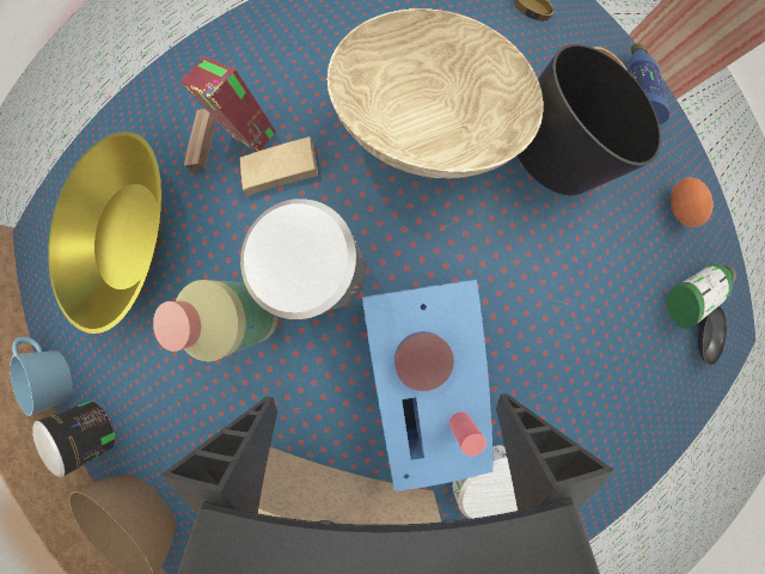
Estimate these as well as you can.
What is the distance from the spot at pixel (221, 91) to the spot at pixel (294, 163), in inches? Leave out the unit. 3.9
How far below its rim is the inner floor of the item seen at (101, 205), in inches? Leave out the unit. 2.1
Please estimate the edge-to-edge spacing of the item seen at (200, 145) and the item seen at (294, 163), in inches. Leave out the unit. 2.0
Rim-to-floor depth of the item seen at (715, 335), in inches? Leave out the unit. 0.8
